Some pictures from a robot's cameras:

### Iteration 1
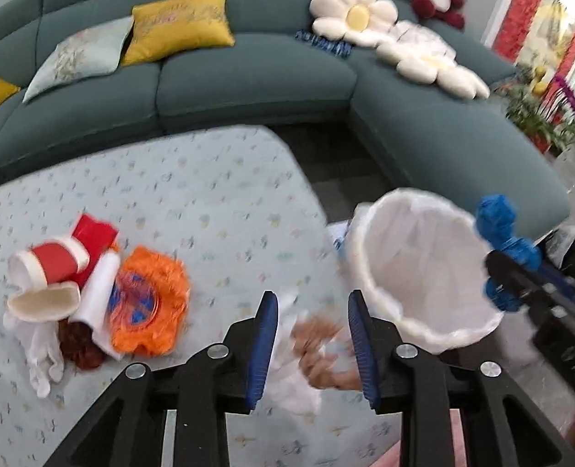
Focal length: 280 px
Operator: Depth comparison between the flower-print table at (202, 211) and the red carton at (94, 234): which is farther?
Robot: The flower-print table is more distant.
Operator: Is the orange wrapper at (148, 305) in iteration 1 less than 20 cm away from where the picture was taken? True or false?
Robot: False

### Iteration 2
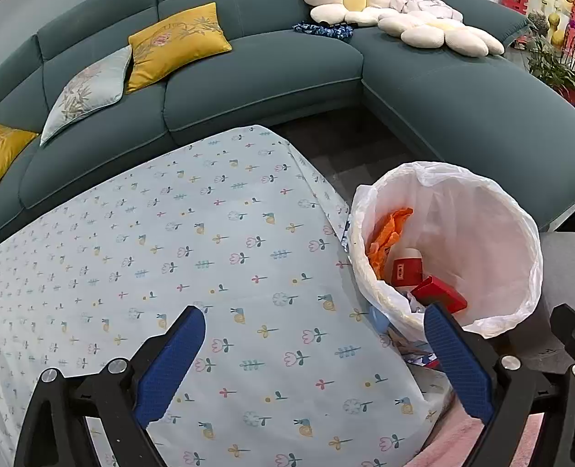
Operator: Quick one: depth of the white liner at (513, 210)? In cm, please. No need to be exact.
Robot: Roughly 29 cm from the viewpoint.
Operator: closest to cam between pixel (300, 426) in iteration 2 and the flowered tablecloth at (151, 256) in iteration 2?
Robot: That's pixel (300, 426) in iteration 2.
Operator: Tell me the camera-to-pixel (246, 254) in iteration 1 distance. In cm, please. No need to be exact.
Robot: Roughly 36 cm.
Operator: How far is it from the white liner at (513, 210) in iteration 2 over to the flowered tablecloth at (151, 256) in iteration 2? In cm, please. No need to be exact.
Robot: Best guess: 50 cm.
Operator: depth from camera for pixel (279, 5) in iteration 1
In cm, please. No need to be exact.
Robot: Somewhere near 102 cm.
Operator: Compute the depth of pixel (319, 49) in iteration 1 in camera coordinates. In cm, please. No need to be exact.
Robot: 94 cm or so.
